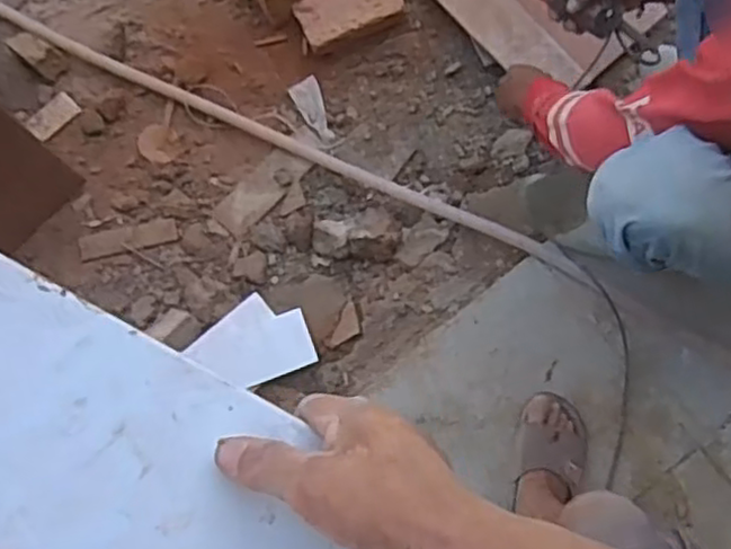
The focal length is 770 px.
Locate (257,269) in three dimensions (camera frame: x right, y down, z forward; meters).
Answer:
(-0.184, -0.003, 1.377)

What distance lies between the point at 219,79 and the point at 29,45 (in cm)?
34.4

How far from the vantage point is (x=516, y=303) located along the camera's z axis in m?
1.220

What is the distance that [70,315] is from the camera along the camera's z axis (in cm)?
37.2

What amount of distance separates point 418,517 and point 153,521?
133mm

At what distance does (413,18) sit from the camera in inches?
57.97

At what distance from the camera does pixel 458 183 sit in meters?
1.393

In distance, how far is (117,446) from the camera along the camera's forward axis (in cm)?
36.9

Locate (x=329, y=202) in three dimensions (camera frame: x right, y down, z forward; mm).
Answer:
(-59, -125, 1411)

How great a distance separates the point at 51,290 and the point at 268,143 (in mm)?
1095

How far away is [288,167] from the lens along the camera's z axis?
142.7 centimetres

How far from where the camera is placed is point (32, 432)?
35.9 centimetres

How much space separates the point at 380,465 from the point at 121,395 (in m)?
0.131

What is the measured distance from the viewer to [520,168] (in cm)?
136.8

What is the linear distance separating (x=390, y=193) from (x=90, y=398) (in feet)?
3.321

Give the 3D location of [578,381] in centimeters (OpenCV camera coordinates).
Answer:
(34.0, 17.2, 119.0)

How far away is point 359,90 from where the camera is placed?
1.453 meters

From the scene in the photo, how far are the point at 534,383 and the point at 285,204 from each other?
547 mm
